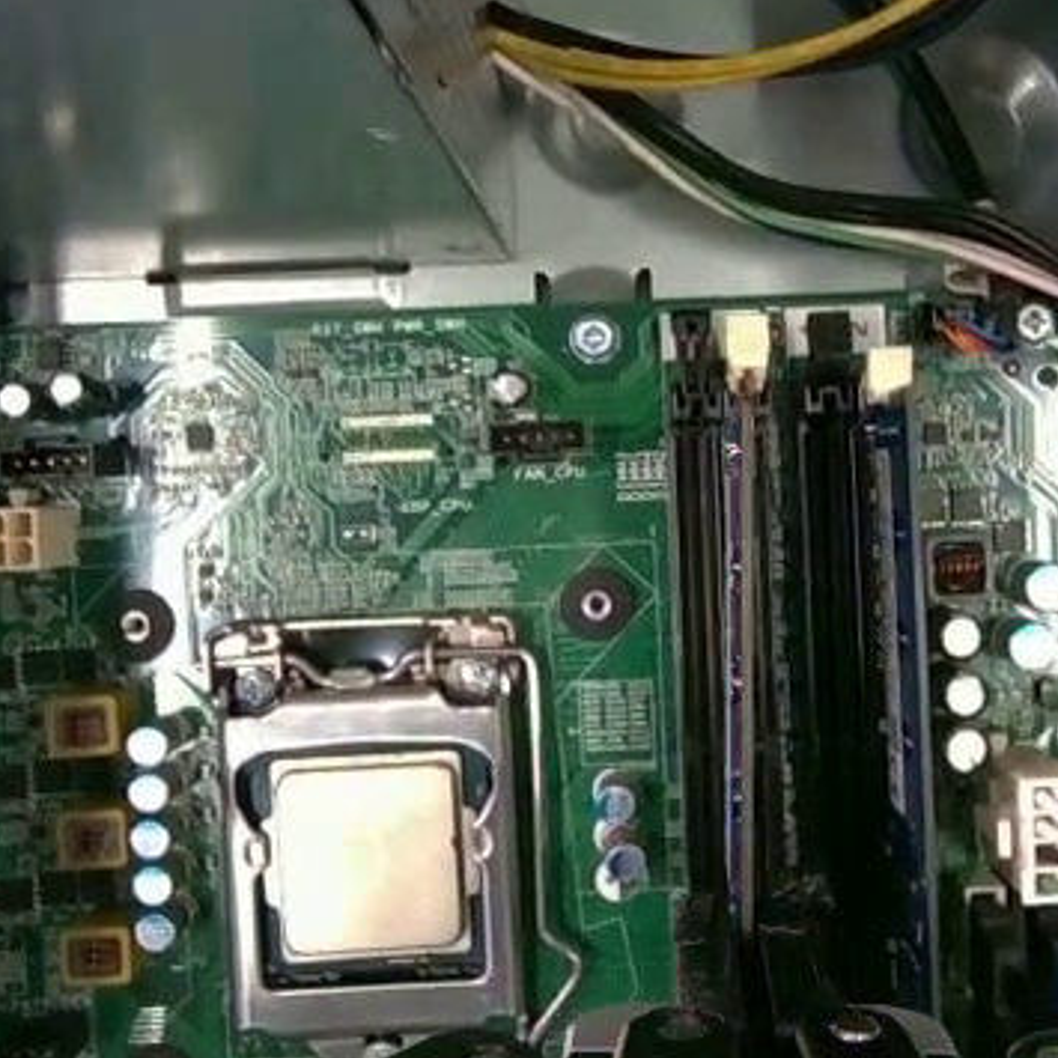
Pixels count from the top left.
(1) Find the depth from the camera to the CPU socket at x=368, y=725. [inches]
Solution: 7.4
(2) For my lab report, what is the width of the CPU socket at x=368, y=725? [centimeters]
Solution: 4.5
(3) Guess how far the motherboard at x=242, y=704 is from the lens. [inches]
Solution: 7.5
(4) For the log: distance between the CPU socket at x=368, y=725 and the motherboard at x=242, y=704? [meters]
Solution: 0.021
